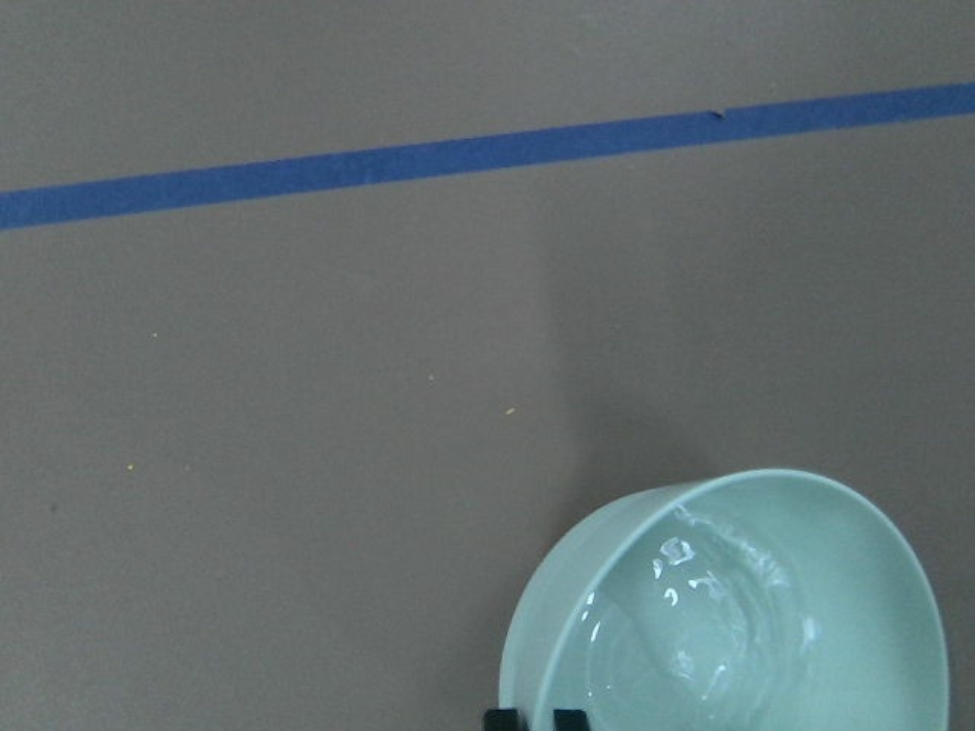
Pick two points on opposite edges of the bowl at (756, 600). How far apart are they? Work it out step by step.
Actual size ≈ 11.8 cm
Edges: (520, 600), (934, 600)
Size in pixels = 934 − 520 = 414 px
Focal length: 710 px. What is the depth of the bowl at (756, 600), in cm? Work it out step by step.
Depth = focal length × actual size / size in pixels = 710 × 11.8 / 414 = 20.2 cm
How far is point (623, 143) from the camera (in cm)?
21.6
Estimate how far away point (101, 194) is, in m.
0.199
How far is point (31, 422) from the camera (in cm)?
19.8
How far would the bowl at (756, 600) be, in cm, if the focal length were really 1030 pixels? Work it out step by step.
Depth = focal length × actual size / size in pixels = 1030 × 11.8 / 414 = 29.4 cm
